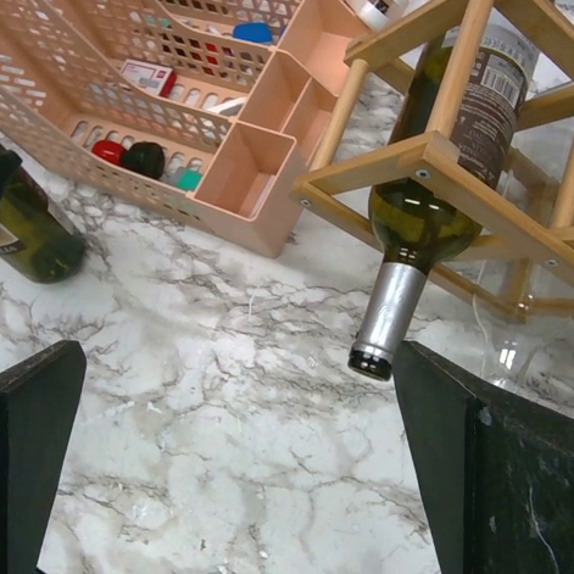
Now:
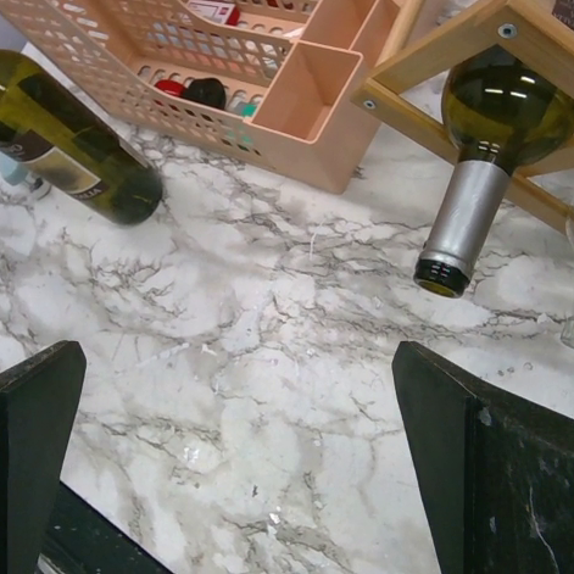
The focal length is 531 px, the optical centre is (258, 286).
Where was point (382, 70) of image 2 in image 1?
[316, 177]
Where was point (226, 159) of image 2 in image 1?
[166, 219]
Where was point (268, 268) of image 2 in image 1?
[210, 328]
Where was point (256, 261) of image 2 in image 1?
[198, 321]
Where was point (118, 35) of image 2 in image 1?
[56, 93]
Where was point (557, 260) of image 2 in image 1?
[466, 324]
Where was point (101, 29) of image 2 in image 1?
[39, 88]
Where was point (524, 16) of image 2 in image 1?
[436, 167]
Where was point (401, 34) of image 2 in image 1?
[332, 141]
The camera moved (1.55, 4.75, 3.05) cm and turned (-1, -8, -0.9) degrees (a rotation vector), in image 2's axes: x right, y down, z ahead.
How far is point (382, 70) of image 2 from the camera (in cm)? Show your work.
In image 1: (316, 177)
Lens distortion: small
Corrected for the turn = (316, 177) rotated by (1, 8, 0.9) degrees = (395, 166)
Disparity in y = 166 - 70 = 96 px
Pixels from centre = 166 - 286 = -120 px
Depth = (focal length * move down - pixels from centre * move ahead) / disparity = (531 * 4.75 - (-120) * 3.05) / 96 = (2522.25 - (-366)) / 96 = 2888.25 / 96 = 30.1 cm
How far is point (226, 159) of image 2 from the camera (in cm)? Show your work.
In image 1: (166, 219)
Lens distortion: small
Corrected for the turn = (166, 219) rotated by (1, 8, 0.9) degrees = (242, 210)
Disparity in y = 210 - 159 = 51 px
Pixels from centre = 210 - 286 = -76 px
Depth = (focal length * move down - pixels from centre * move ahead) / disparity = (531 * 4.75 - (-76) * 3.05) / 51 = (2522.25 - (-231.8)) / 51 = 2754.05 / 51 = 54.0 cm
